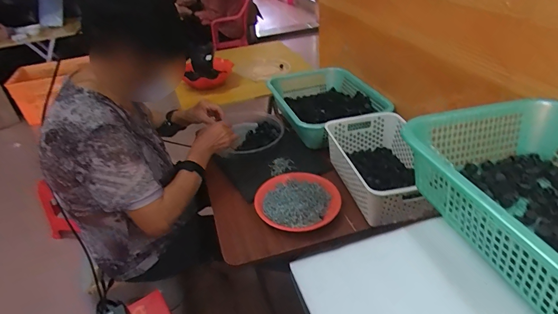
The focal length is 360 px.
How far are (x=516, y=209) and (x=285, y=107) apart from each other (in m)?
0.78

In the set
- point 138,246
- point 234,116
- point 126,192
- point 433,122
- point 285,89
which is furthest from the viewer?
point 285,89

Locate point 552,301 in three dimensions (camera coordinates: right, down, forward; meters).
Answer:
(0.258, 0.136, 0.335)

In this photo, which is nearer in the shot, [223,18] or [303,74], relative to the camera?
[303,74]

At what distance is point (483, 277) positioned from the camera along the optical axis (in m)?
0.40

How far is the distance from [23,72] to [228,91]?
117.4 centimetres

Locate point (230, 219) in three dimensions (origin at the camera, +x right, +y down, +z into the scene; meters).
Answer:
(-0.105, 0.137, 0.778)

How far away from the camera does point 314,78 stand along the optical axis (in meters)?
1.34

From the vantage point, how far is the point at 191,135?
43.47 inches

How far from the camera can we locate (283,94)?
1.31 m

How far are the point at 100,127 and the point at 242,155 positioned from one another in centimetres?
37.4

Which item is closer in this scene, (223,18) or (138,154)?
(138,154)

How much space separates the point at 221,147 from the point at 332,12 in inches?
50.86

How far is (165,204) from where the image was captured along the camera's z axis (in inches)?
29.95

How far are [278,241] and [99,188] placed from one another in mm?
376

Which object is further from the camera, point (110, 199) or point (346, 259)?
point (110, 199)

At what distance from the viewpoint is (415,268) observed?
1.362ft

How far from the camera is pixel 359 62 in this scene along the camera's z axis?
1847 millimetres

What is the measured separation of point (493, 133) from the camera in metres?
0.57

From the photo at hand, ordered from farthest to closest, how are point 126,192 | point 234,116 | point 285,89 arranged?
1. point 285,89
2. point 234,116
3. point 126,192

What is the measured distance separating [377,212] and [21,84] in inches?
79.60

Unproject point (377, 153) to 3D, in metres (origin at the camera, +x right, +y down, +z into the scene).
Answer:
(0.273, -0.011, 0.991)

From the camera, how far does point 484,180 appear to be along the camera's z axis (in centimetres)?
52.7
